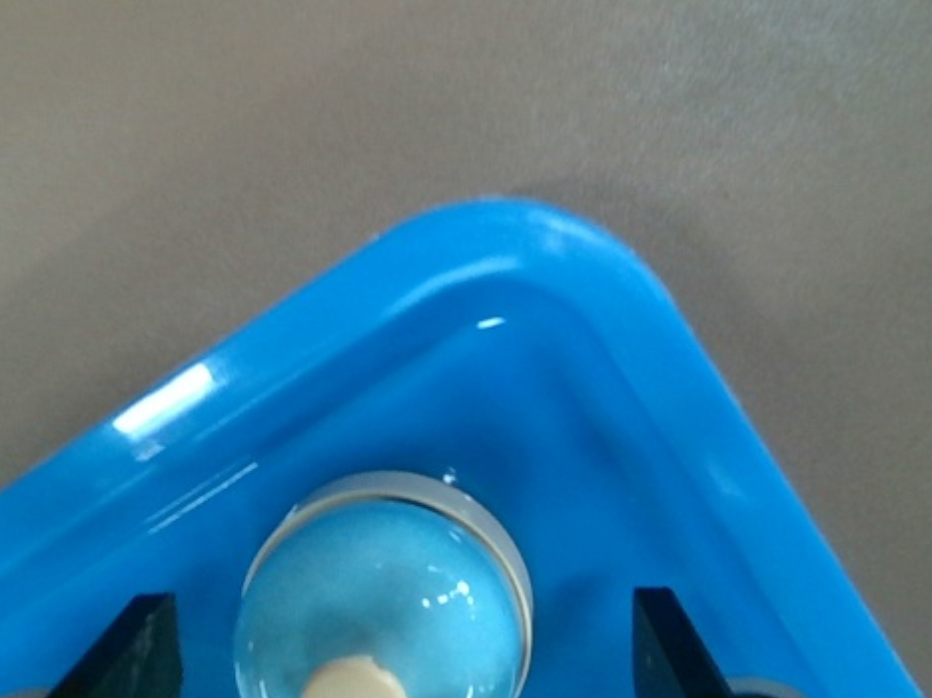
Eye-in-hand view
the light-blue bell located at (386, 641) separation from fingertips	0.023 m.
